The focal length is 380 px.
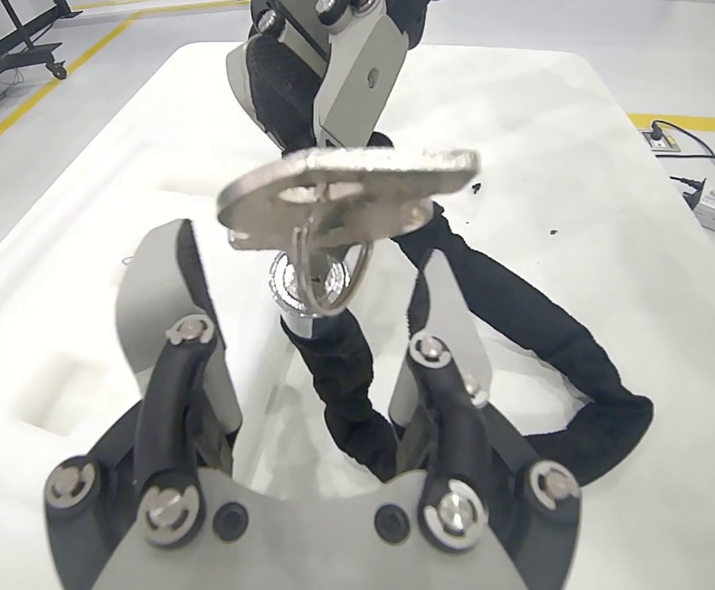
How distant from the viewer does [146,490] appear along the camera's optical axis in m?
0.06

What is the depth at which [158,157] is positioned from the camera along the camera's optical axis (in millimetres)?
316

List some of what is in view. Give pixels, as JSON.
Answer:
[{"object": "silver key", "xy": [349, 189]}]

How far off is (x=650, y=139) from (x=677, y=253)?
1434 millimetres

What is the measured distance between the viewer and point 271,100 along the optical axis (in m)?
0.11

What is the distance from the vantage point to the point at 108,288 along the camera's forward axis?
9.23 inches

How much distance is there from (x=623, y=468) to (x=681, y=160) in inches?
60.72

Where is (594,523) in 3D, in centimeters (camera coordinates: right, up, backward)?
(11.8, -11.4, -20.4)

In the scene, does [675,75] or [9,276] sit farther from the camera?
[675,75]

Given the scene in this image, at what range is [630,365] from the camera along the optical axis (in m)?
0.25

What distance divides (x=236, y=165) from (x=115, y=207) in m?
0.10

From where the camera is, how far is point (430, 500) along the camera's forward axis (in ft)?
0.21

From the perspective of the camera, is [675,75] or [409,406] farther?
[675,75]

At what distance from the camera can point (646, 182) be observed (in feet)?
1.18

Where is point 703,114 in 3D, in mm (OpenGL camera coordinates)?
(1371, 707, -1478)

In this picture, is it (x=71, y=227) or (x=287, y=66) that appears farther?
(x=71, y=227)

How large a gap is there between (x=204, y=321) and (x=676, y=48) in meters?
2.66

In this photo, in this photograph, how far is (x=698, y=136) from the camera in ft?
4.57
